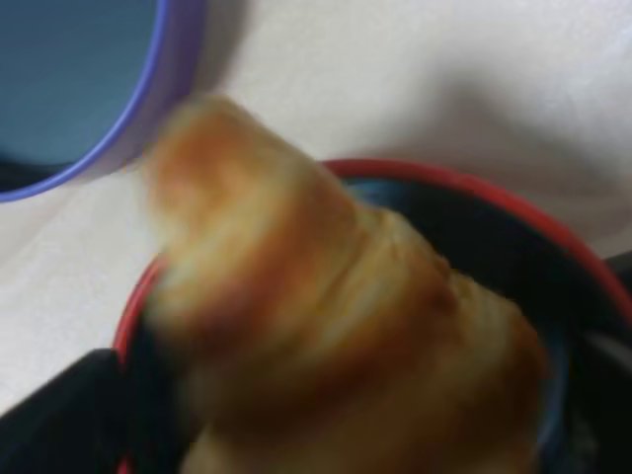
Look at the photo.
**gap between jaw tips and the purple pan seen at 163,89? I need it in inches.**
4.7 in

